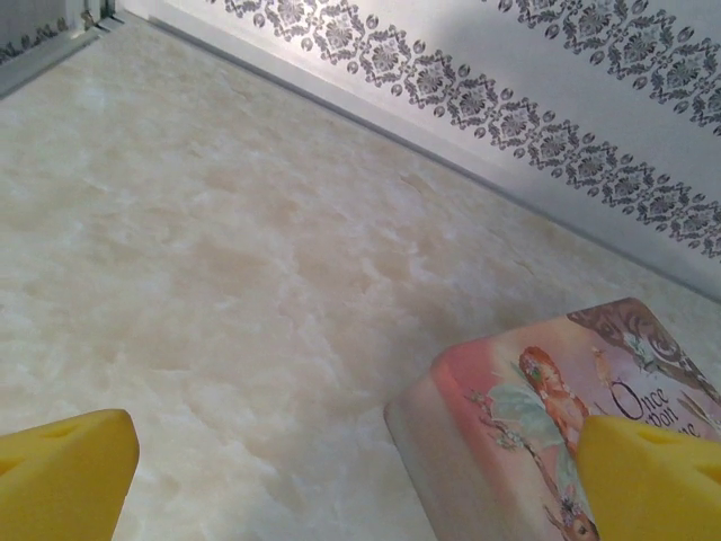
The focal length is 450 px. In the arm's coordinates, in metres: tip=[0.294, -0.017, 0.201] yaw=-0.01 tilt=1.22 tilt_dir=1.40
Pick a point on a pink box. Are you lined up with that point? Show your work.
Pink box: at (541, 417)
Going straight down, the gripper lands: below the picture
Offset right in the picture ≈ 0.163 m
Offset up in the picture ≈ 0.074 m
Picture right, in the arm's axes = (cos(yaw), sin(yaw)) = (cos(-0.01), sin(-0.01)) = (1.000, -0.010)
Picture up, in the arm's axes = (-sin(yaw), cos(yaw)) = (0.010, 1.000)
Move = offset right × picture right + offset up × picture up = 0.163 × (1.000, -0.010) + 0.074 × (0.010, 1.000) = (0.164, 0.072) m
Goal = tip + move = (0.294, -0.017) + (0.164, 0.072) = (0.458, 0.055) m
Length of the move = √(0.164² + 0.072²) = 0.179 m
Lined up (within 0.02 m)? 0.179 ≥ 0.02, so no
